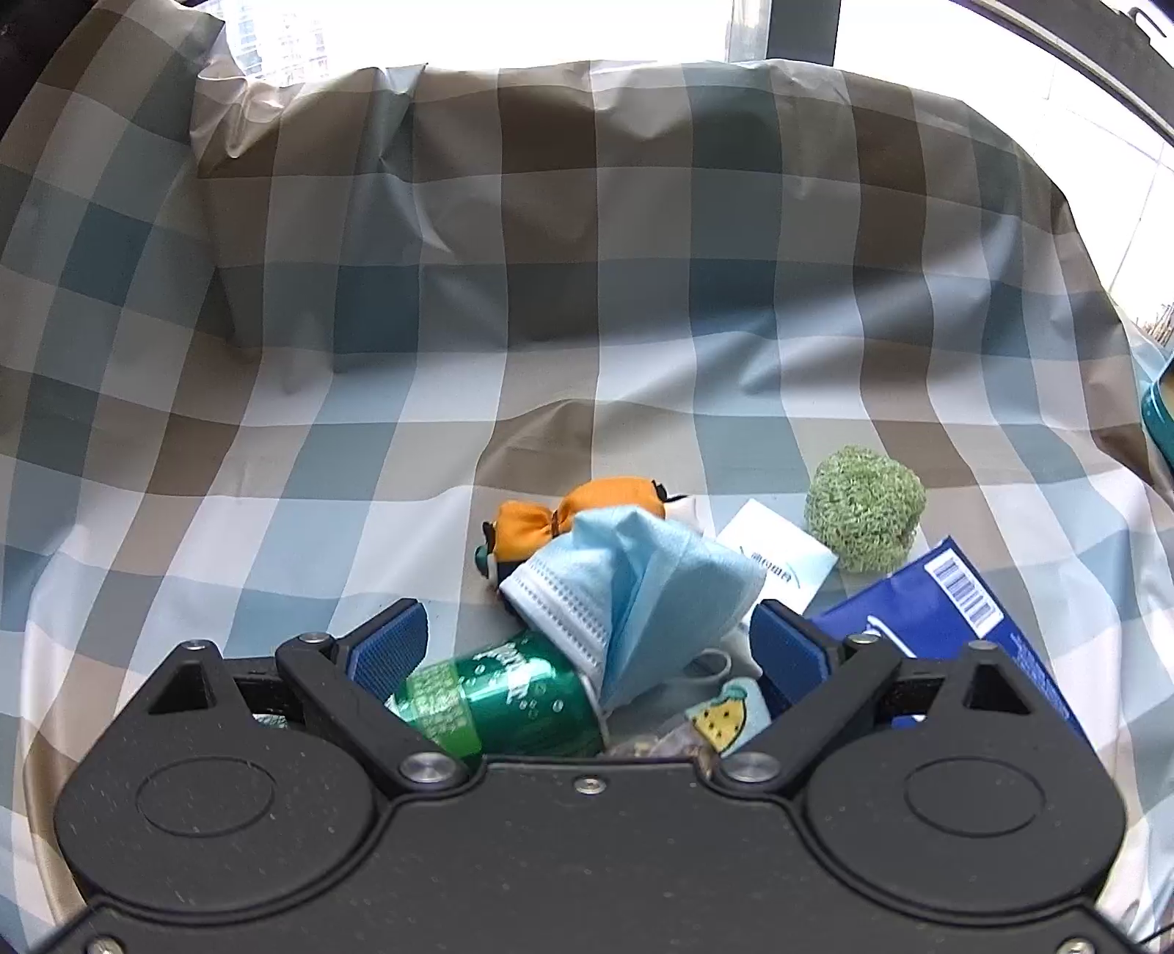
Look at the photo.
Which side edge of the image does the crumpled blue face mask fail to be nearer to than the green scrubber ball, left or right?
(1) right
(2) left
1
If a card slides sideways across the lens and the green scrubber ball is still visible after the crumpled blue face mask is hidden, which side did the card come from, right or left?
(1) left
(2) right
1
